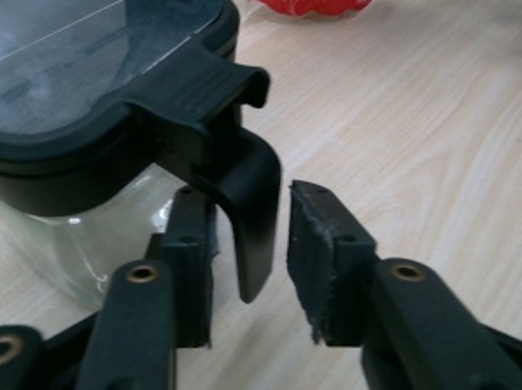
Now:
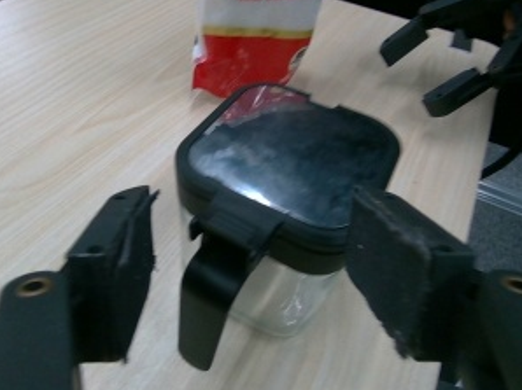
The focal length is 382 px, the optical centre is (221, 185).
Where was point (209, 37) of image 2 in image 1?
out of view
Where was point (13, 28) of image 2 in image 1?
out of view
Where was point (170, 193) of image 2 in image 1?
hidden
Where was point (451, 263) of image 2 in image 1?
on the gripper
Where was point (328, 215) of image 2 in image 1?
moved
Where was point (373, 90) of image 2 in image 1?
[478, 27]
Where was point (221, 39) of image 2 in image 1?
out of view
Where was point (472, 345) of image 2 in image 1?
on the gripper
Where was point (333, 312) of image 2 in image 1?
hidden
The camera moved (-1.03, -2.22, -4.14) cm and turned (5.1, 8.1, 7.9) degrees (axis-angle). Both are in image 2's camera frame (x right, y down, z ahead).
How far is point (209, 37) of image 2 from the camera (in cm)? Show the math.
Match in image 1: out of view, so can't triangulate
Depth: about 26.0 cm
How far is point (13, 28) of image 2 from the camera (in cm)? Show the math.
Match in image 1: out of view, so can't triangulate
Depth: about 36.8 cm
